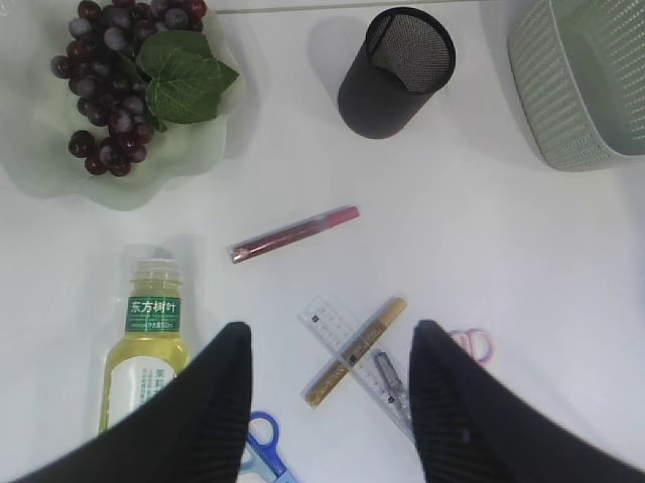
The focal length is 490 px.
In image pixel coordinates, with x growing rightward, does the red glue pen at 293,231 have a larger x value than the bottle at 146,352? yes
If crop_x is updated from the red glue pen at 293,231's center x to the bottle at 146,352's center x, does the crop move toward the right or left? left
